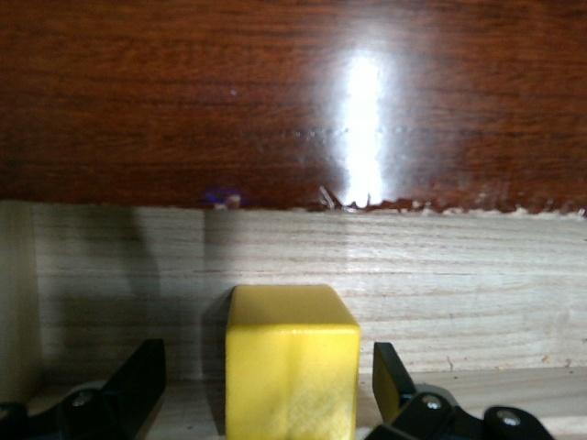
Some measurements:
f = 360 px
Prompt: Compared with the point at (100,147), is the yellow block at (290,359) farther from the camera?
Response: Yes.

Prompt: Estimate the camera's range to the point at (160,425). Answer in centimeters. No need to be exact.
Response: ~14 cm.

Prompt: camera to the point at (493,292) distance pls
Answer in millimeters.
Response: ~188 mm.

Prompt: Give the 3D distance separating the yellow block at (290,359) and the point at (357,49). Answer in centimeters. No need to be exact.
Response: ~10 cm.

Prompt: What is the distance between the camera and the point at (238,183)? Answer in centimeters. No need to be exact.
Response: ~8 cm.

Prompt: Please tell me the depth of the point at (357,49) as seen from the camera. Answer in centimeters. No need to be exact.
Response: ~8 cm.

